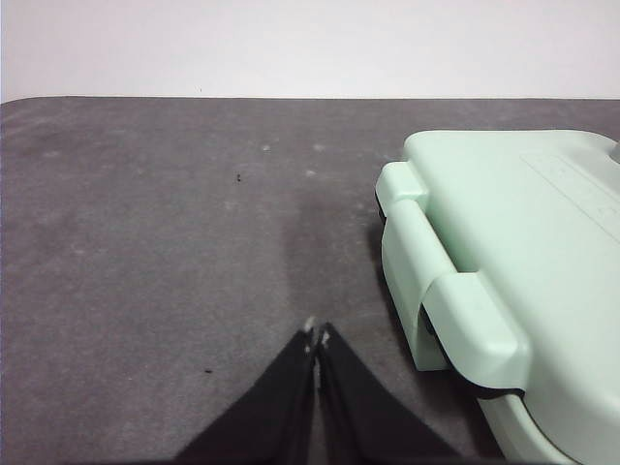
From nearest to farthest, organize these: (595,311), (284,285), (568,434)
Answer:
(568,434)
(595,311)
(284,285)

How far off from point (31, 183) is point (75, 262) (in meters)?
0.154

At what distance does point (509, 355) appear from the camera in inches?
6.70

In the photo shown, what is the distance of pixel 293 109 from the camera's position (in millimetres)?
647

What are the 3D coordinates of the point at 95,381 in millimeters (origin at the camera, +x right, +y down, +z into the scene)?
(-123, 82, 245)

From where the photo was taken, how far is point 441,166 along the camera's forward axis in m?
0.288

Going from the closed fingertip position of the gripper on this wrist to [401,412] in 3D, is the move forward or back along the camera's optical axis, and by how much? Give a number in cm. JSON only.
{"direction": "back", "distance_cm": 4.7}

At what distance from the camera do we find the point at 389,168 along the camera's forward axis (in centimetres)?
30.5

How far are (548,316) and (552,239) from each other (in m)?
0.058

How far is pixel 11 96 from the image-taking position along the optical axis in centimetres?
64.7

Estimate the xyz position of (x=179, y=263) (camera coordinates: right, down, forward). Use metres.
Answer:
(-0.104, 0.023, 0.334)

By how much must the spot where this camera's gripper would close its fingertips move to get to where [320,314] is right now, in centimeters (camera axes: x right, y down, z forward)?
(0.1, 2.5, 17.1)

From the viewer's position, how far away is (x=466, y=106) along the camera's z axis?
0.689 meters

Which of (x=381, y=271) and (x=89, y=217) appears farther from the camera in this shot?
(x=89, y=217)

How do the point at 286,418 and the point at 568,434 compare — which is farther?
the point at 568,434

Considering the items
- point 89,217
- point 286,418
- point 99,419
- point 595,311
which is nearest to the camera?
point 286,418

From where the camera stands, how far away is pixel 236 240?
1.187ft

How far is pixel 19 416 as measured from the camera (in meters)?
0.225

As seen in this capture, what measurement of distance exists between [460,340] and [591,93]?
757mm

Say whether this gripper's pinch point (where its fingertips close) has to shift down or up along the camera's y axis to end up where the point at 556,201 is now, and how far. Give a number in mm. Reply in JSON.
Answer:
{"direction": "up", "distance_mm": 47}

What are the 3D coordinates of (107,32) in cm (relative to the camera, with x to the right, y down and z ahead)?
(-29.4, -28.1, 61.8)

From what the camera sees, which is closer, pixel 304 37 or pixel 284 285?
pixel 284 285

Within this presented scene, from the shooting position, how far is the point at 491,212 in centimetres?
23.8

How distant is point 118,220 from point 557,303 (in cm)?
33.8

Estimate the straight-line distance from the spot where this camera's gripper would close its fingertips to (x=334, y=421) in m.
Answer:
0.032

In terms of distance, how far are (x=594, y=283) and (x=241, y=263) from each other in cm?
22.9

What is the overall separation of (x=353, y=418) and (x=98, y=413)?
20.4cm
